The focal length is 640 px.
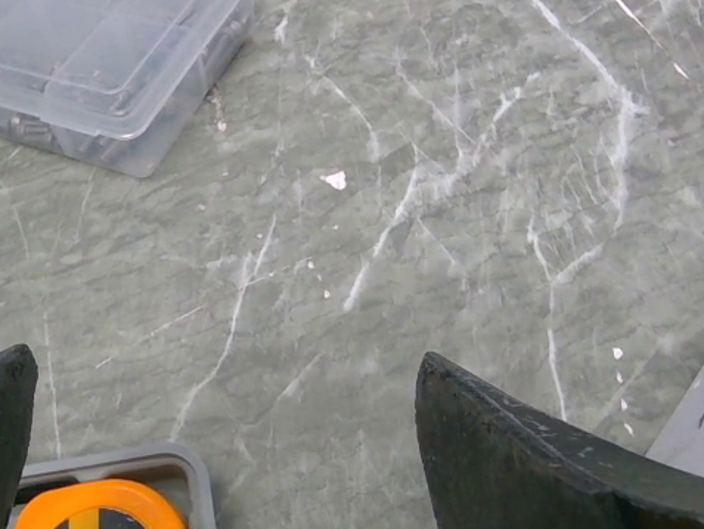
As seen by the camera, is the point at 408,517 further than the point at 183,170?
No

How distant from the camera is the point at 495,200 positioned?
29.5 cm

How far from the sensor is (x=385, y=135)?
1.040 feet

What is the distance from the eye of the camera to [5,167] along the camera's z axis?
0.992 feet

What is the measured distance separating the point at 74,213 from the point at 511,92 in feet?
0.73

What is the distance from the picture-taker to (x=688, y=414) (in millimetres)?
216

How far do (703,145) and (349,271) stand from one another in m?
0.17

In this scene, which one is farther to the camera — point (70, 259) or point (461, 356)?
point (70, 259)

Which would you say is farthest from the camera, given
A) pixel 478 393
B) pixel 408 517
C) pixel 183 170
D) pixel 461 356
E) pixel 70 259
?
pixel 183 170

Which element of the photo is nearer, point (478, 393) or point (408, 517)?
point (478, 393)

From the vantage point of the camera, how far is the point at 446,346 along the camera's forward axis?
25.4cm

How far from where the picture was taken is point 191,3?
31.1cm

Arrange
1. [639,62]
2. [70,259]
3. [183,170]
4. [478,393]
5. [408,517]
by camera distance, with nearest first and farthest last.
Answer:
[478,393]
[408,517]
[70,259]
[183,170]
[639,62]

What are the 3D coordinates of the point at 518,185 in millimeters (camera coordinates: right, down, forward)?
(73, -35, 300)

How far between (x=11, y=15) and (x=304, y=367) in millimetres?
234

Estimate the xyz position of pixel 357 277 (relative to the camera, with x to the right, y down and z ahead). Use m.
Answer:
(0.001, 0.005, 0.270)

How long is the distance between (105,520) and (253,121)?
0.675ft

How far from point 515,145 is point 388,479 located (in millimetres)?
170

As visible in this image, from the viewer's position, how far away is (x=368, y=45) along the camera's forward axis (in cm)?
35.5

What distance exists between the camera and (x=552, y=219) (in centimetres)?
29.0

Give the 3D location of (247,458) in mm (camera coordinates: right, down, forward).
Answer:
(-38, 70, 225)

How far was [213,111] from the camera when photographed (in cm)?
32.5

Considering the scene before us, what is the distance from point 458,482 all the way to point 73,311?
0.20 meters
